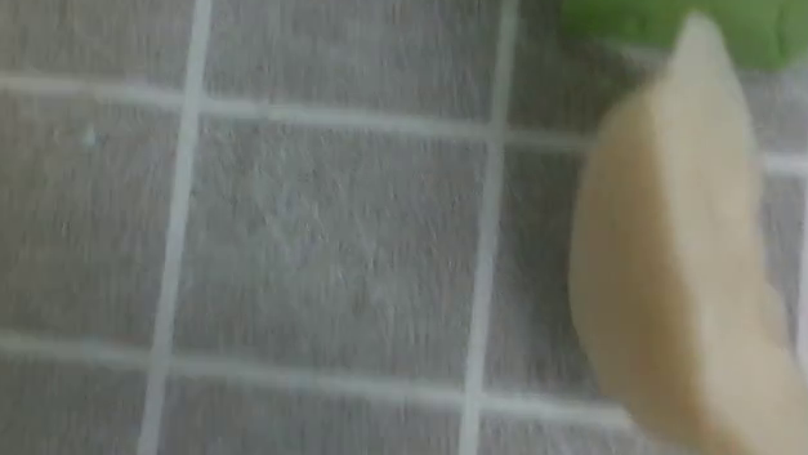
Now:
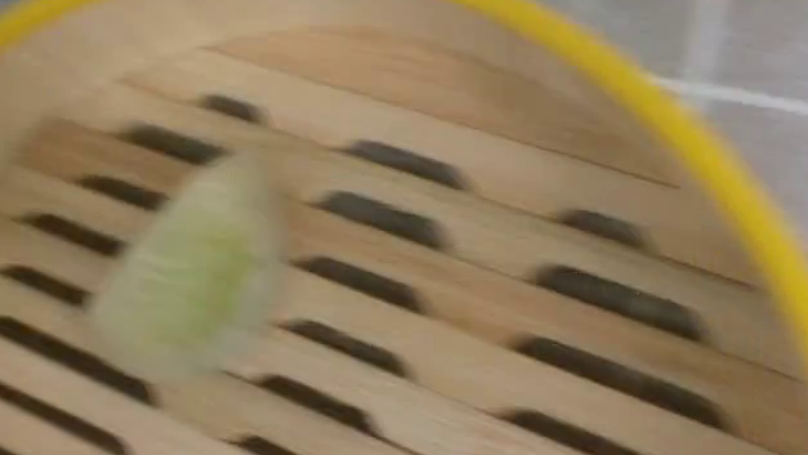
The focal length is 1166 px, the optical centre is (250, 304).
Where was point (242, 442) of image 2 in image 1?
out of view
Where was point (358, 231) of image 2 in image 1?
out of view
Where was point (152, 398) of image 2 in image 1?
out of view
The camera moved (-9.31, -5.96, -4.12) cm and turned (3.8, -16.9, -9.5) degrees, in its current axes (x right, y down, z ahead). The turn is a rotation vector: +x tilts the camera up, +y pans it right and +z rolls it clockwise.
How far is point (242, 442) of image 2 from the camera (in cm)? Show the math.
In image 1: out of view, so can't triangulate
Depth by eye ≈ 25.0 cm
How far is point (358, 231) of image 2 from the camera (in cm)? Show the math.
In image 1: out of view, so can't triangulate
Depth by eye ≈ 24.8 cm
